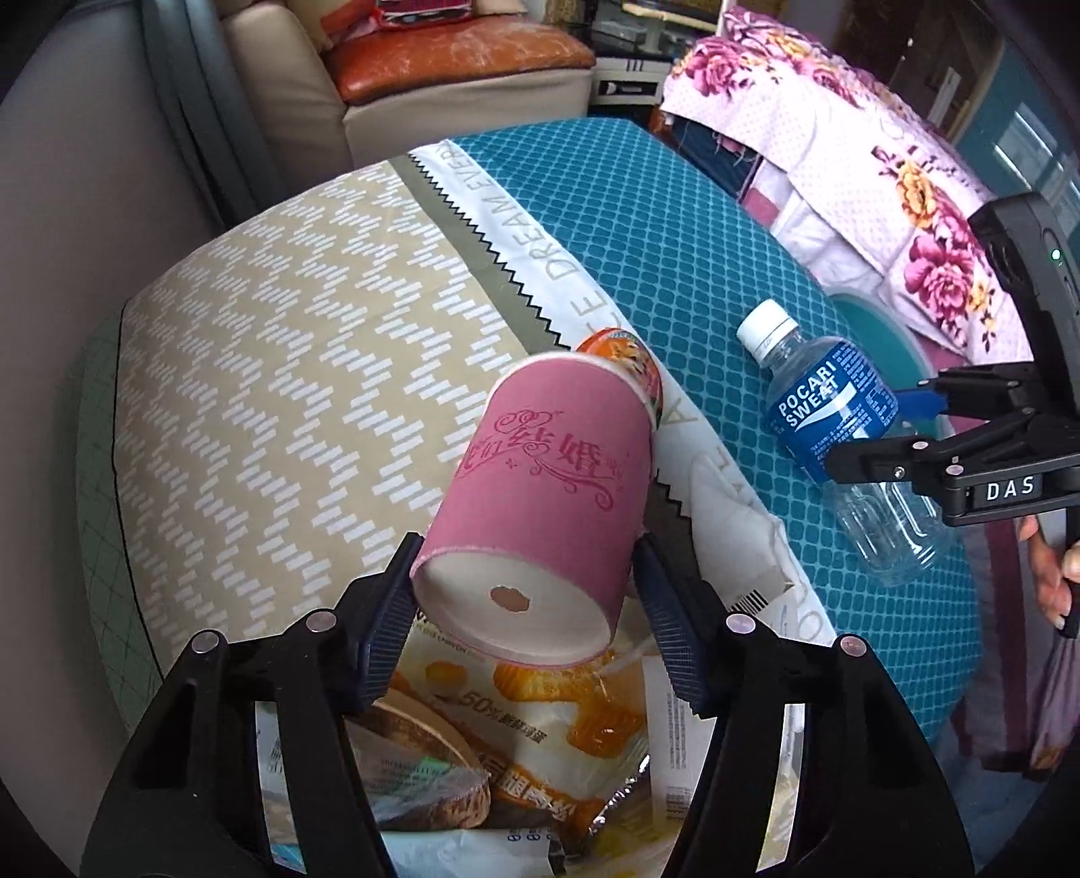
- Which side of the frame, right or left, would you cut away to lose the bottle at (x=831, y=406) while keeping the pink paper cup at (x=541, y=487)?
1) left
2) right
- 2)
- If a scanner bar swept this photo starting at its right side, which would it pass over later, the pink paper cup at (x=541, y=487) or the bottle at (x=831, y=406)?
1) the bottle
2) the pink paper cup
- 2)
